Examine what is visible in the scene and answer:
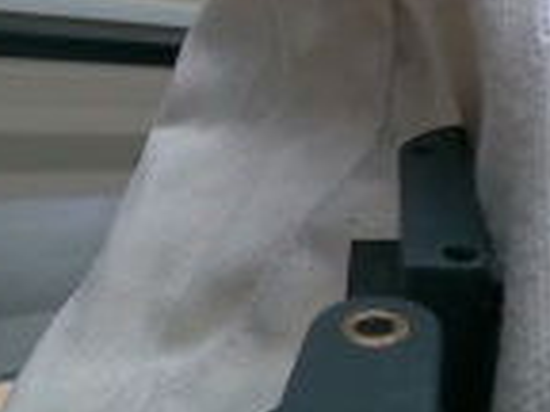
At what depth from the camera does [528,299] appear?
0.263 feet

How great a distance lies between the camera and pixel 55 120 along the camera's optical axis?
1.598 meters

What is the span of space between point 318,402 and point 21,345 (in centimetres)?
180.0

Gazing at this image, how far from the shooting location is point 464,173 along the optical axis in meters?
0.100

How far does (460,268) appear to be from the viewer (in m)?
0.080

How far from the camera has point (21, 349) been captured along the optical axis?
1753 mm

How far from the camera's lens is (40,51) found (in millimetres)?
1213

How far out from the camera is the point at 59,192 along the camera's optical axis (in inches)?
65.23

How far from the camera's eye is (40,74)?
155.3 cm

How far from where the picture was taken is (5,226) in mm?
2272

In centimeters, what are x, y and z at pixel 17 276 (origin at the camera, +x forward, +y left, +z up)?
(203.7, 58.7, -15.9)

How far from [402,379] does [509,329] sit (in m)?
0.020

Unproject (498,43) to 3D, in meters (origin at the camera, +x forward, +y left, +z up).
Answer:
(0.089, -0.025, 0.018)

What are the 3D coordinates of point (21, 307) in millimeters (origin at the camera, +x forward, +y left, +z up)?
(1907, 540, -215)
